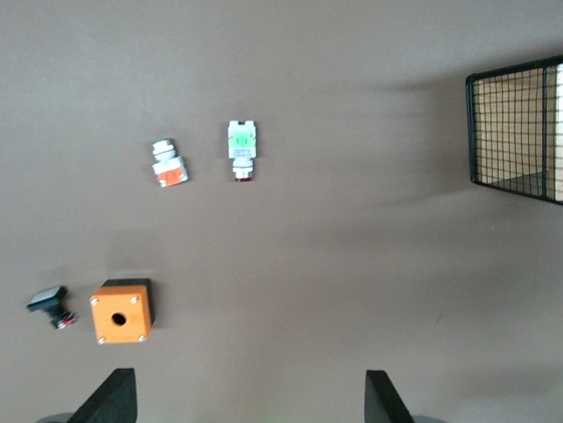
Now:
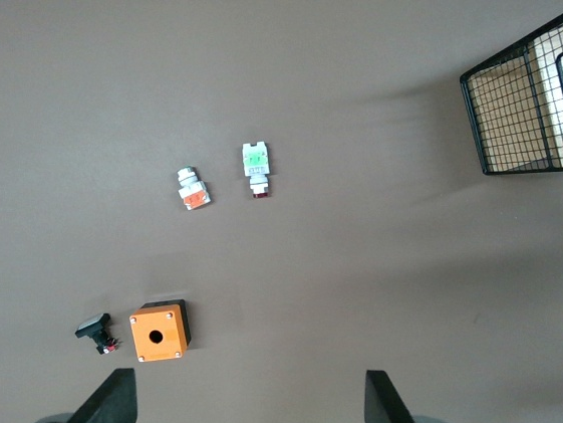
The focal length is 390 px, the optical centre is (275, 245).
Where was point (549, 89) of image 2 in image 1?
[562, 121]
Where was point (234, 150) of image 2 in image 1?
[218, 125]
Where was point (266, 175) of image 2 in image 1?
[252, 159]
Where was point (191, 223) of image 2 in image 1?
[163, 200]
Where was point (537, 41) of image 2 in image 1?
[562, 66]
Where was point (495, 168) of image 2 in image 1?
[484, 179]
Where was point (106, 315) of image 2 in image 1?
[63, 289]
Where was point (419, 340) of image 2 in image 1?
[383, 334]
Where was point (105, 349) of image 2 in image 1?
[61, 323]
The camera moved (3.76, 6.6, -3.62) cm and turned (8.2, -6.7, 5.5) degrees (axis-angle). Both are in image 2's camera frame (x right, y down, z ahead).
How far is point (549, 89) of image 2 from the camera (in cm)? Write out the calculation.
Match in image 1: (562, 121)
Lens distortion: small
Without the rotation = (562, 121) rotated by (-8.2, 6.7, -5.5) degrees = (613, 141)
Parallax in x = 613 - 549 = 64 px
Pixels from centre = 613 - 275 = 338 px
Depth = (focal length * move right - pixels from centre * move ahead) / parallax = (390 * 3.76 - 338 * (-3.62)) / 64 = (1466.4 - (-1223.56)) / 64 = 2689.96 / 64 = 42.0 cm
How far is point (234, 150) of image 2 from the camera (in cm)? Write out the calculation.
Match in image 1: (218, 125)
Lens distortion: small
Without the rotation = (218, 125) rotated by (-8.2, 6.7, -5.5) degrees = (257, 188)
Parallax in y = 188 - 150 = 38 px
Pixels from centre = 188 - 245 = -57 px
Depth = (focal length * move down - pixels from centre * move ahead) / parallax = (390 * 6.6 - (-57) * (-3.62)) / 38 = (2574 - 206.34) / 38 = 2367.66 / 38 = 62.3 cm
